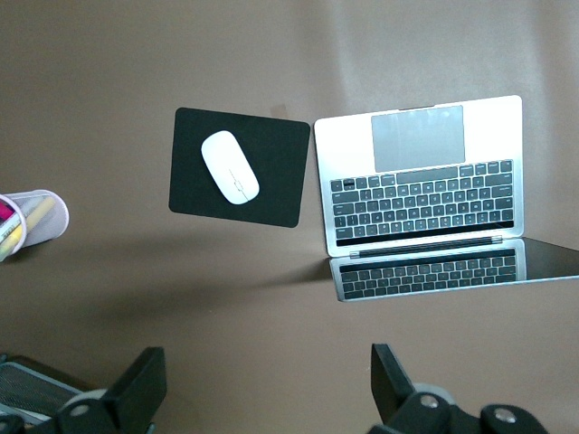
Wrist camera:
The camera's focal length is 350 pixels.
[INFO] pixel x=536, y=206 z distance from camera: 530mm
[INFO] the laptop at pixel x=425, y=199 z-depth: 531mm
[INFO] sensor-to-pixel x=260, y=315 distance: 574mm
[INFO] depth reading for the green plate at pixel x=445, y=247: Not in frame
